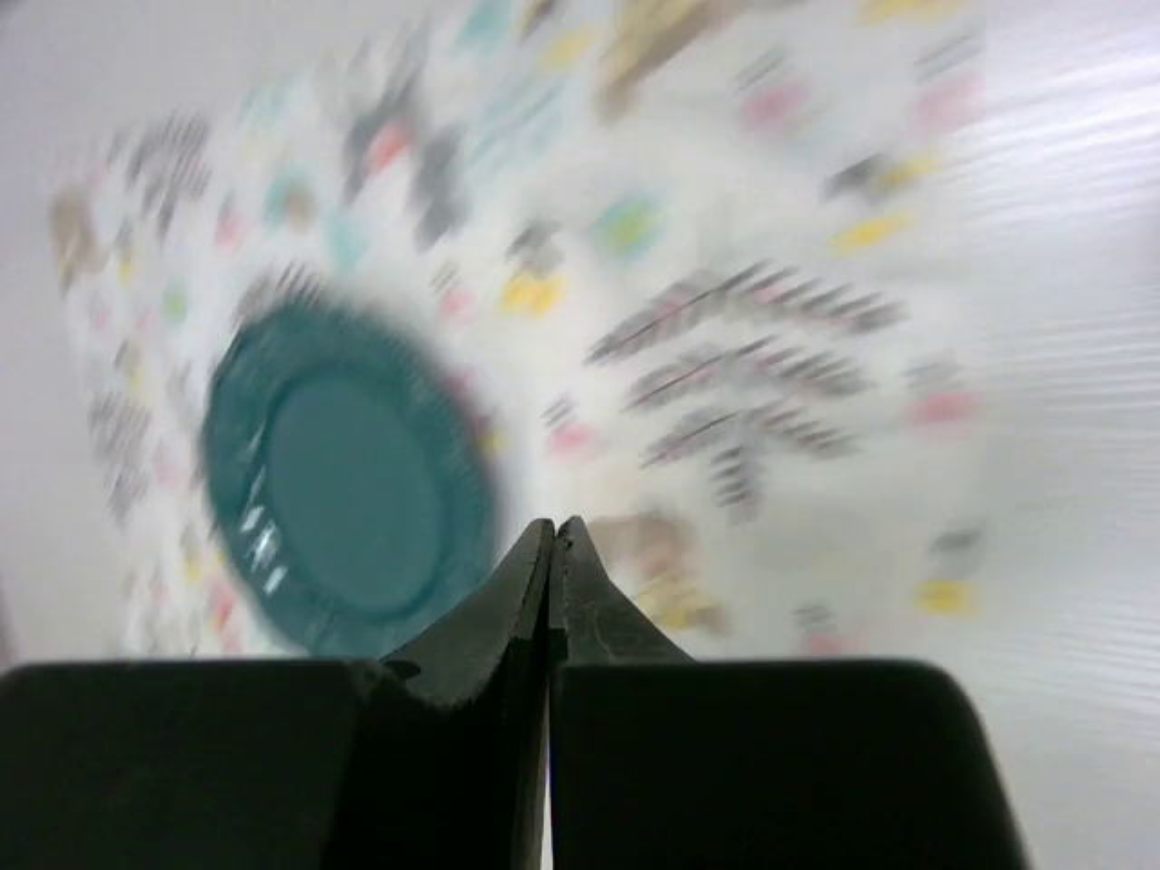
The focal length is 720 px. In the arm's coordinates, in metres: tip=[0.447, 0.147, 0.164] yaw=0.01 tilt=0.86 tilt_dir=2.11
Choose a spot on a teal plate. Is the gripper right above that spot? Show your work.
Teal plate: at (348, 484)
Spot straight below the gripper: (756, 440)
Gap right in the image ≈ -0.208 m
Gap up in the image ≈ -0.035 m
Image right, in the arm's axes = (cos(yaw), sin(yaw)) = (cos(0.01), sin(0.01)) = (1.000, 0.010)
Image up, in the arm's axes = (-sin(yaw), cos(yaw)) = (-0.010, 1.000)
Move = gap right × image right + gap up × image up = -0.208 × (1.000, 0.010) + (-0.035) × (-0.010, 1.000) = (-0.208, -0.037) m
New position = tip + move = (0.447, 0.147) + (-0.208, -0.037) = (0.239, 0.110) m
Distance to move = √((-0.208)² + (-0.037)²) = 0.211 m
Lined up (within 0.02 m)? 0.211 ≥ 0.02, so no
